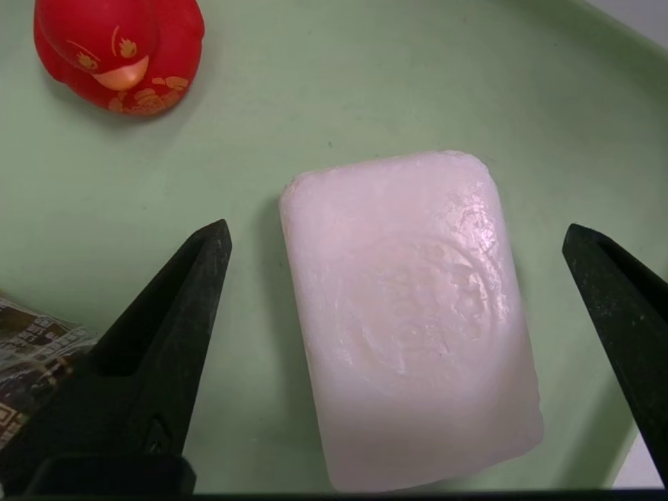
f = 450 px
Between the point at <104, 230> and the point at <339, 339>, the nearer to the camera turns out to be the point at <339, 339>.
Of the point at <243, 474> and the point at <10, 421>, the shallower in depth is the point at <10, 421>.
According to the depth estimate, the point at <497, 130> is 14.5cm from the camera.
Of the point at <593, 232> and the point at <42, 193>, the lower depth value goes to the point at <593, 232>.
